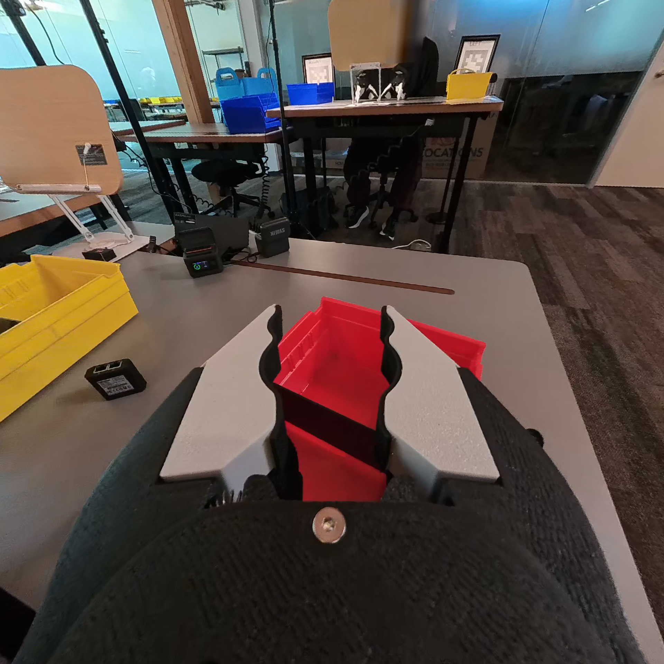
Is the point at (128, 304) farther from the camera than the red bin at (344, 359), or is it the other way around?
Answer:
the point at (128, 304)
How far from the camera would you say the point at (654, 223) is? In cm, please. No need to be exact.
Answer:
229 cm
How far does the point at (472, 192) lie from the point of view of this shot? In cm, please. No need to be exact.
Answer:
309 cm
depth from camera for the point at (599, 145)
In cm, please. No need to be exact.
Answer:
287 cm
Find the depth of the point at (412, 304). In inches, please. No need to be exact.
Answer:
21 in
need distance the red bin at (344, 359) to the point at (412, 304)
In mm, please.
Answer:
199 mm
